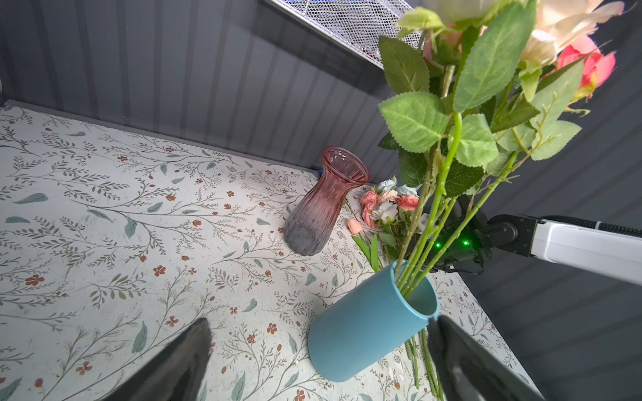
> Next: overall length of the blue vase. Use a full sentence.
The length of the blue vase is about 217 mm.
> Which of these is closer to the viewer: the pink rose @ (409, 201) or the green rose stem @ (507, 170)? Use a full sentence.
Of the pink rose @ (409, 201) and the green rose stem @ (507, 170), the lower depth value goes to the green rose stem.
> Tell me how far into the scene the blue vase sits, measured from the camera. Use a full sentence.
In camera coordinates, the blue vase has a depth of 273 mm.
